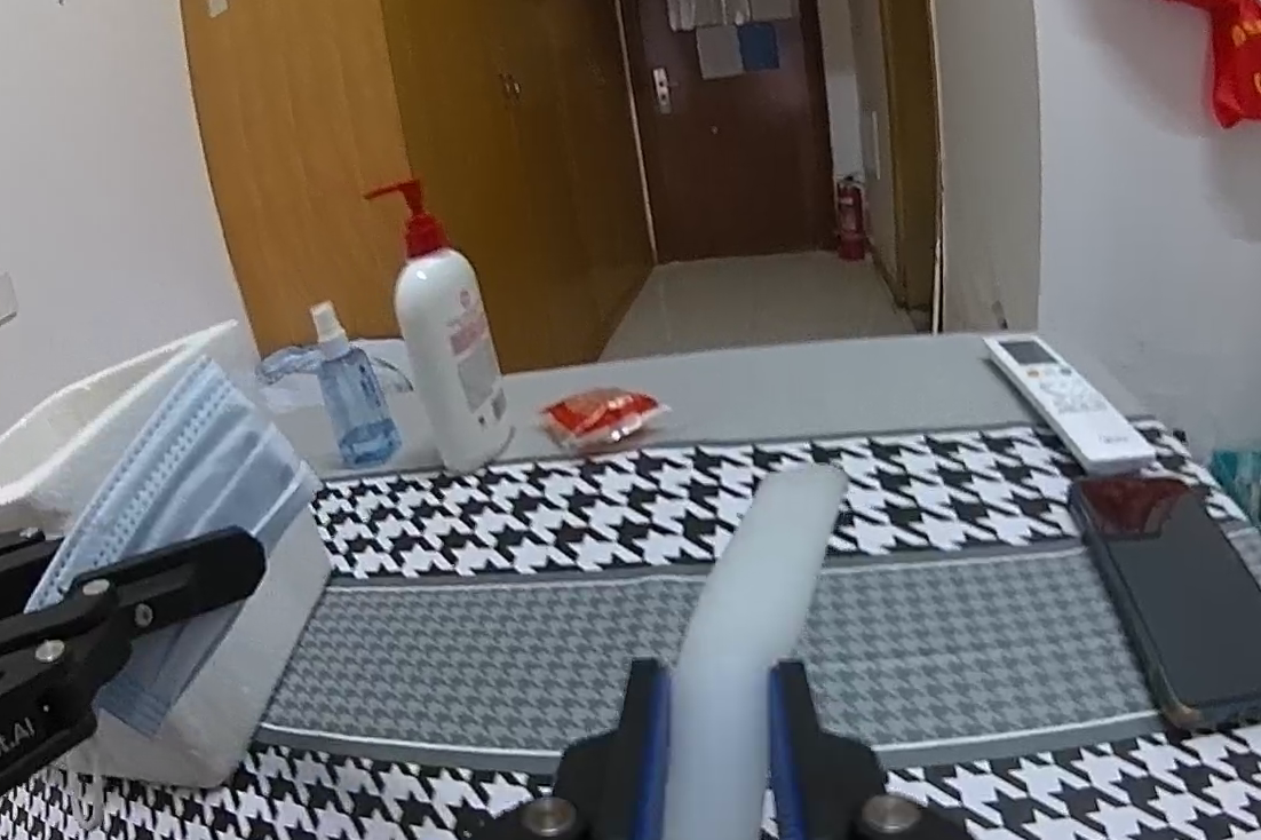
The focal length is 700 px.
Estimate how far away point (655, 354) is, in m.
2.672
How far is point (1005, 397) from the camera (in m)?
0.455
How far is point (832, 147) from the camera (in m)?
3.424
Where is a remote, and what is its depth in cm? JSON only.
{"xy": [1065, 397], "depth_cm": 40.6}
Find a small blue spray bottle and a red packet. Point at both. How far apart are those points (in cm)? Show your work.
Small blue spray bottle: at (356, 397), depth ≈ 46.8 cm
Red packet: at (602, 414), depth ≈ 44.5 cm
Gap across the image ≈ 19.5 cm
Depth gap = 46.8 - 44.5 = 2.3 cm
Distance = √(gap across the image² + depth gap²) = √(19.5² + 2.3²) = 19.6 cm
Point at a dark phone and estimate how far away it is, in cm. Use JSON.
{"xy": [1197, 592], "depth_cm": 25.7}
